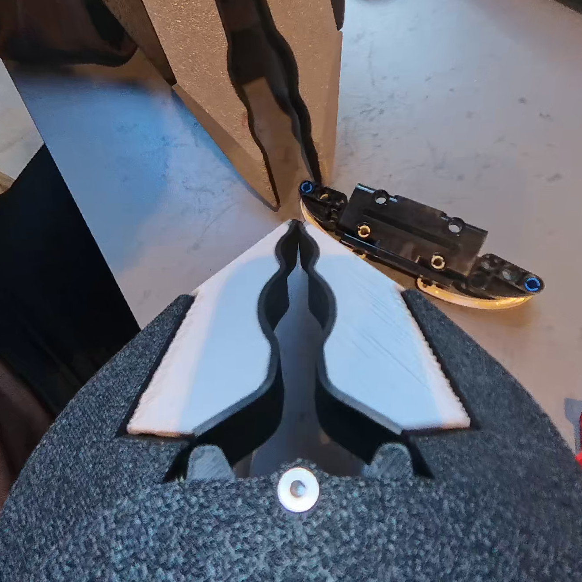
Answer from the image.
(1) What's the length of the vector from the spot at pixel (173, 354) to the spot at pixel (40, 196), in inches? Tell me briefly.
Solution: Approximately 12.0 inches.
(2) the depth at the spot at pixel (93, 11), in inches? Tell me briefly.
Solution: Looks like 7.5 inches.
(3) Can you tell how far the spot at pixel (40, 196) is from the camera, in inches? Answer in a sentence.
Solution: I'd estimate 11.9 inches.
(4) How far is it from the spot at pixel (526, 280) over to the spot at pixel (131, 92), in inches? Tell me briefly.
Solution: About 9.3 inches, straight-line.
